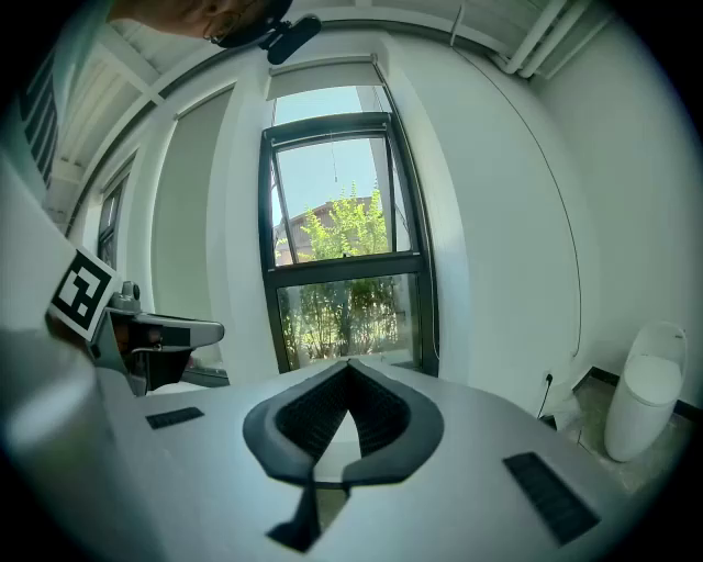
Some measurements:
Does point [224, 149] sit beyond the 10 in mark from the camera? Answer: Yes
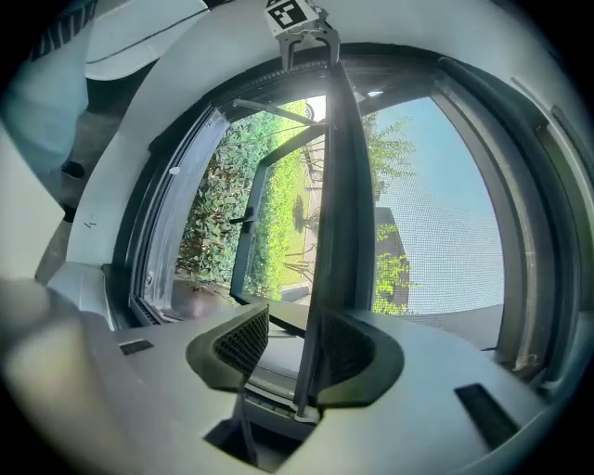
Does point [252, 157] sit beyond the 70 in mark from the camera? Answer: No
